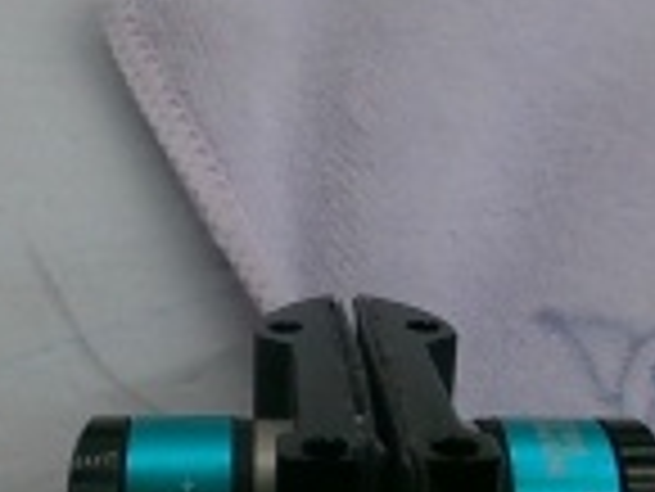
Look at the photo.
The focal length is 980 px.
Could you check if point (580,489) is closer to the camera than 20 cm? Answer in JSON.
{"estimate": true}
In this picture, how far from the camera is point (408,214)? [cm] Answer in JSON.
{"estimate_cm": 13.7}
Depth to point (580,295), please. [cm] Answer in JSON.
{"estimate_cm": 13.6}
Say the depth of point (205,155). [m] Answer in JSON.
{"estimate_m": 0.132}
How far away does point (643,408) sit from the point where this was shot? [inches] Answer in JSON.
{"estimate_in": 5.0}
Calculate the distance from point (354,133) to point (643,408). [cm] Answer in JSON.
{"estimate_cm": 5.4}
